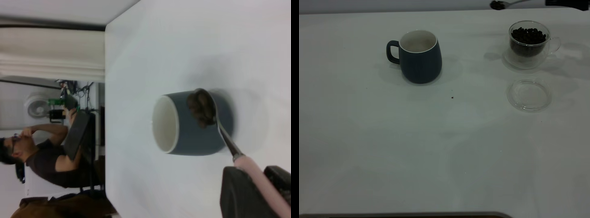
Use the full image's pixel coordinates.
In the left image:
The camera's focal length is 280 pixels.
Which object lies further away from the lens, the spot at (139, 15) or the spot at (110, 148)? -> the spot at (110, 148)
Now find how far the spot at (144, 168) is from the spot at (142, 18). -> 35.0 cm
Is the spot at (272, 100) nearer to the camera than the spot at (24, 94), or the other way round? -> the spot at (272, 100)
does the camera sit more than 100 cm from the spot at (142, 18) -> no
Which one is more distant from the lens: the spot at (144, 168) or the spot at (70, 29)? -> the spot at (70, 29)
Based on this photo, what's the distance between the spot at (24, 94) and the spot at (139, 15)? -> 256.5 cm
